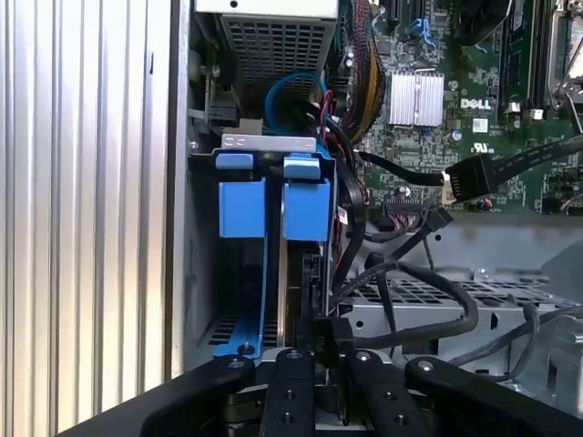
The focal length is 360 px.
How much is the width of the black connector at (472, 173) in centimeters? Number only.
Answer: 1.5
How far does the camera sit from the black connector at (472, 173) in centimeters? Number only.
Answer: 12.1
